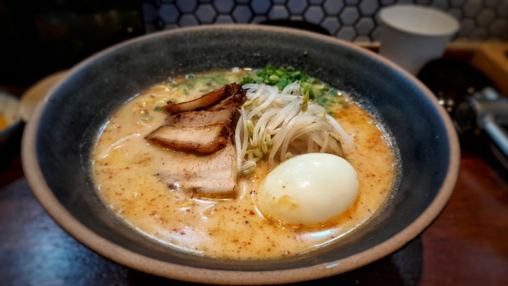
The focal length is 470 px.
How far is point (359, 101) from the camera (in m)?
0.357
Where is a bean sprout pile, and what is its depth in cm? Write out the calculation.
Position in the image: (284, 126)
Edge pixels: (237, 126), (351, 137)
Size in pixels = sqrt((351 - 237)^2 + (137 - 126)^2) = 115 px
Real size: about 7.2 cm
Depth = focal length * real size / size in pixels = 470 * 7.2 / 115 = 29.4 cm
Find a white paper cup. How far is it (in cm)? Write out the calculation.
Position in the image: (414, 35)
Edge pixels: (380, 40), (458, 27)
Size in pixels = sqrt((458 - 380)^2 + (40 - 27)^2) = 79 px
Real size: about 7.5 cm
Depth = focal length * real size / size in pixels = 470 * 7.5 / 79 = 44.6 cm
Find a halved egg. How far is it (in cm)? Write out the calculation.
Position in the image: (308, 189)
Edge pixels: (257, 201), (357, 178)
Size in pixels = sqrt((357 - 257)^2 + (201 - 178)^2) = 103 px
Real size: about 5.6 cm
Depth = focal length * real size / size in pixels = 470 * 5.6 / 103 = 25.6 cm
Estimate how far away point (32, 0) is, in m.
0.432
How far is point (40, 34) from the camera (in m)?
0.456
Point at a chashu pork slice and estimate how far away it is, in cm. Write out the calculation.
Position in the image: (196, 131)
Edge pixels: (146, 139), (236, 123)
Size in pixels = sqrt((236 - 146)^2 + (139 - 123)^2) = 91 px
Real size: about 5.9 cm
Depth = focal length * real size / size in pixels = 470 * 5.9 / 91 = 30.5 cm
